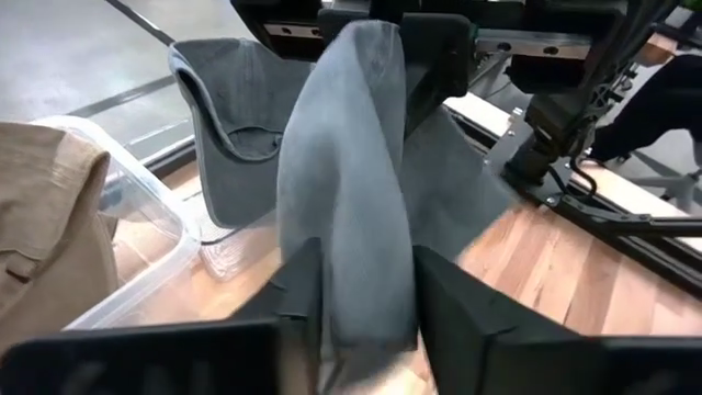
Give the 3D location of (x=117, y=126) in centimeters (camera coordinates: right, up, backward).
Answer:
(-104.9, 32.9, -156.4)

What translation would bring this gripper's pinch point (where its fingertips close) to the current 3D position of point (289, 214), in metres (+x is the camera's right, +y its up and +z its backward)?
(-0.031, 0.015, -0.004)

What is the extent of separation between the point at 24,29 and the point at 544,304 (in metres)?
2.66

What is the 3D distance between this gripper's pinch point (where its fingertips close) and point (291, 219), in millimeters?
33

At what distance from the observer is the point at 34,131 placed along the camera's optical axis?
0.840 ft

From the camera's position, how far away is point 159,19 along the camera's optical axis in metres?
2.19

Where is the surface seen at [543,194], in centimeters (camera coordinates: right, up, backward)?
(29.2, 0.9, -54.3)

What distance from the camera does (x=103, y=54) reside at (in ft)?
6.12

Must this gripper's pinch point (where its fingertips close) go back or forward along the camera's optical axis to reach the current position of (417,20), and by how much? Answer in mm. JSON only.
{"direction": "forward", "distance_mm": 49}

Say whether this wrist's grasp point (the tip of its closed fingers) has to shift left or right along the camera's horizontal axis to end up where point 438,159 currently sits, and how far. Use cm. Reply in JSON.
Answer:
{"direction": "right", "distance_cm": 3.4}

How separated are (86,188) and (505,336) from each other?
1.013ft

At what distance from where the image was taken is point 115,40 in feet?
6.44

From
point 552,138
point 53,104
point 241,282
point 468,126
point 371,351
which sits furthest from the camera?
point 53,104

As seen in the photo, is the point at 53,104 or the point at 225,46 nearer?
the point at 225,46

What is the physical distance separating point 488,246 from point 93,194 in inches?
17.73

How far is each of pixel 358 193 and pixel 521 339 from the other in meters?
0.06

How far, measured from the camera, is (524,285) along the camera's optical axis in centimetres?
45.8

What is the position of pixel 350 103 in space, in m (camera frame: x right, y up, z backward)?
(-0.001, 0.030, -0.110)

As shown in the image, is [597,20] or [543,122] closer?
[597,20]

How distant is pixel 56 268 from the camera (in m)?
0.27

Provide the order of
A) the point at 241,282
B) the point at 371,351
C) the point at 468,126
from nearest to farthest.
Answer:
1. the point at 371,351
2. the point at 241,282
3. the point at 468,126

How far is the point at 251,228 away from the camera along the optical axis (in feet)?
1.44

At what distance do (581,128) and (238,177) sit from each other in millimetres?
441

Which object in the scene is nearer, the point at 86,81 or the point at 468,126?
the point at 468,126

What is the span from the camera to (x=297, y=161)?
111mm

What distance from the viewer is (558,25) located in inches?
6.23

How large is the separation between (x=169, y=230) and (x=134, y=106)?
170.1 centimetres
